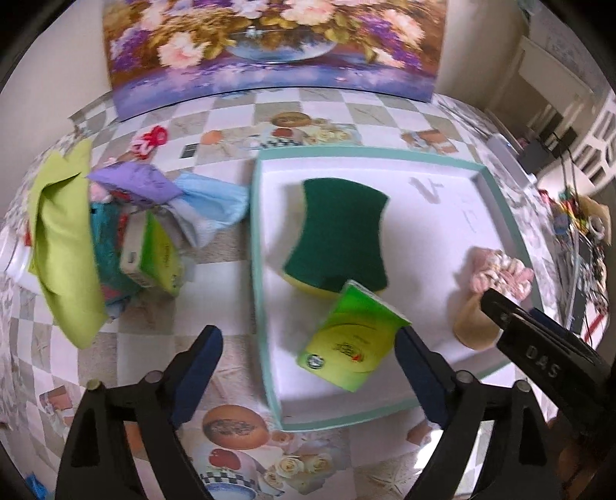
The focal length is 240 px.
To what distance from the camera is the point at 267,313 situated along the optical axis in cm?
17.5

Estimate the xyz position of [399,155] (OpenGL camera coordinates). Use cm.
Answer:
(10.0, 11.9, -22.3)

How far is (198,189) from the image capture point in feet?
0.63

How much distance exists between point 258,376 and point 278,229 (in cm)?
12.3

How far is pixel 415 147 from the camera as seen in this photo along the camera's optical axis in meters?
0.26

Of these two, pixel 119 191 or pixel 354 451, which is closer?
pixel 119 191

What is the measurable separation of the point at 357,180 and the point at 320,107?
150 millimetres

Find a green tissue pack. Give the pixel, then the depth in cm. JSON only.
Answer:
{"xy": [352, 339], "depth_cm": 13.5}

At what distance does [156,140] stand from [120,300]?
21.0 cm

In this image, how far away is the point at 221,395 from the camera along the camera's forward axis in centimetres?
15.1

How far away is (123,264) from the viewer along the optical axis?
119 mm

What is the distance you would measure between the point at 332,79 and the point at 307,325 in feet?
1.22

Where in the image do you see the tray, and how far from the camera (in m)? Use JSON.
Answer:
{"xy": [256, 246], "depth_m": 0.169}

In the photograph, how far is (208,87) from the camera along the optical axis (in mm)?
278

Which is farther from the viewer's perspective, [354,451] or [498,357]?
[498,357]

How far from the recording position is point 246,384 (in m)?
0.16

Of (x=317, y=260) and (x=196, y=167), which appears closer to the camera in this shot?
(x=317, y=260)

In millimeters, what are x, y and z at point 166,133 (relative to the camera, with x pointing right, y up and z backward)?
(-184, 171, -233)

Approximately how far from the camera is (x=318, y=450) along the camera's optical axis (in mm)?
140
